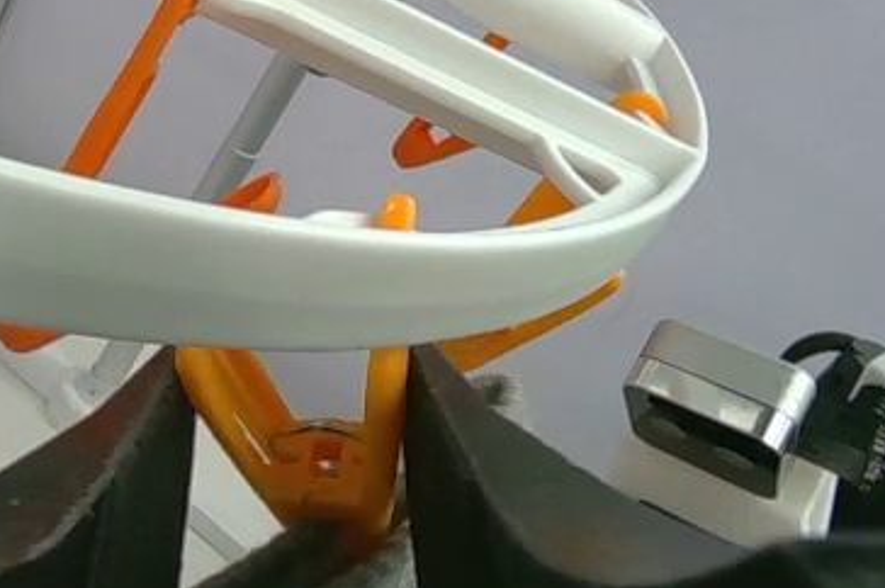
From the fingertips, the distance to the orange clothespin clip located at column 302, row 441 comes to 0.020 metres.
